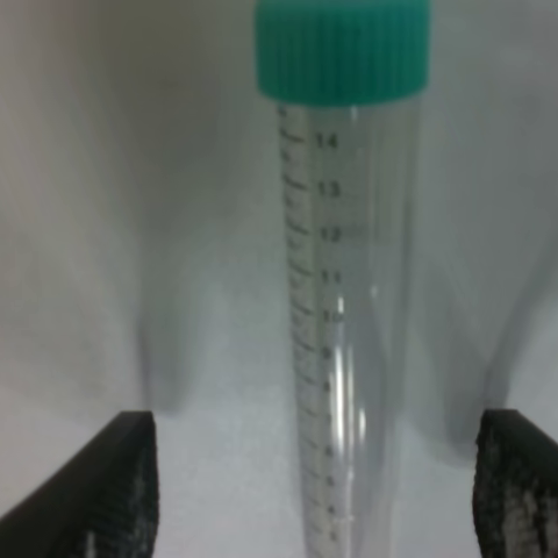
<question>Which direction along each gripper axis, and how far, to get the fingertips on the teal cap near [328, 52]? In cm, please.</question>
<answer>0.0 centimetres right, 6.7 centimetres up and 0.6 centimetres back, relative to the hand.</answer>
